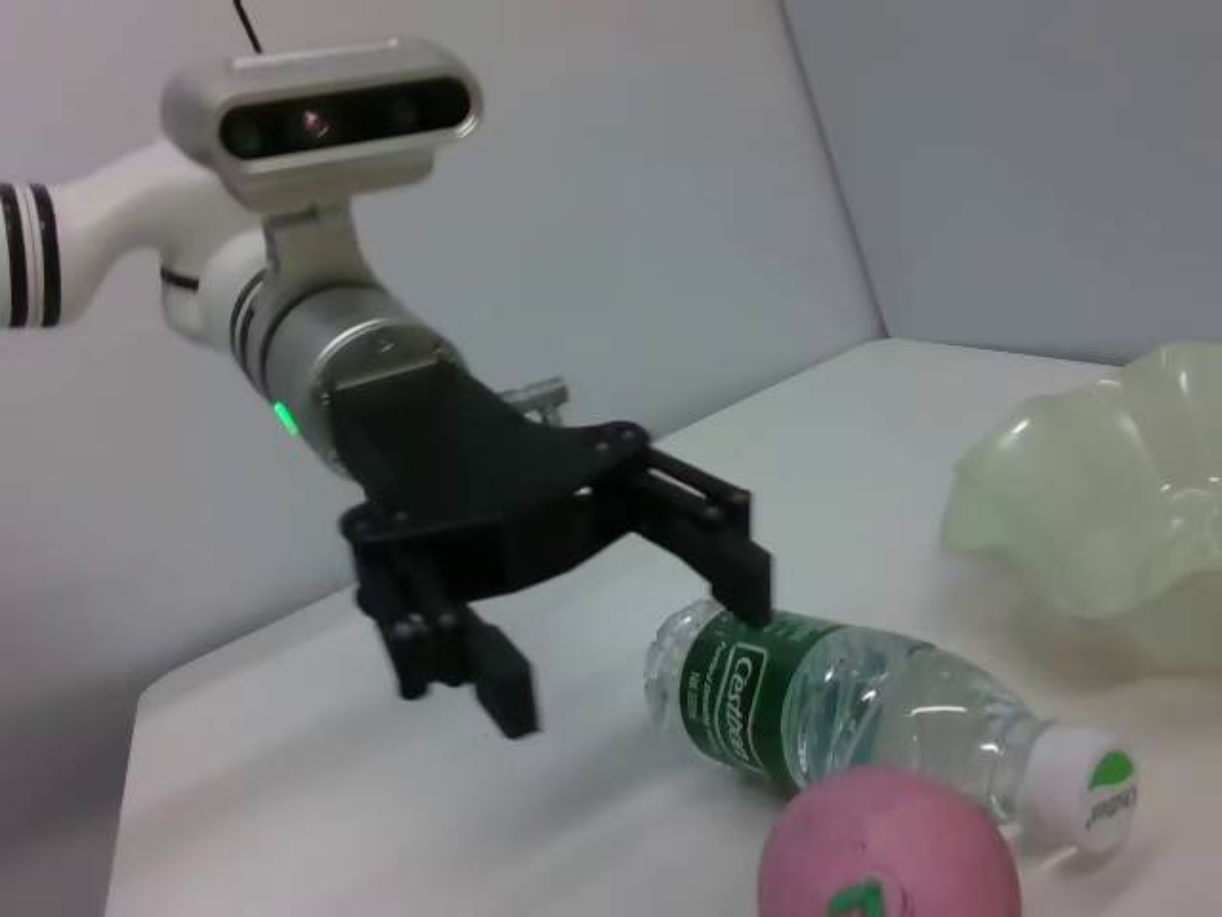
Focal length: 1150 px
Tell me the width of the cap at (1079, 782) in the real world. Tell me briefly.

I'd say 3.0 cm.

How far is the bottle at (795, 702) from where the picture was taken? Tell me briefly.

Depth: 37.0 cm.

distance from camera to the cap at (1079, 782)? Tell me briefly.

Looks like 30.5 cm.

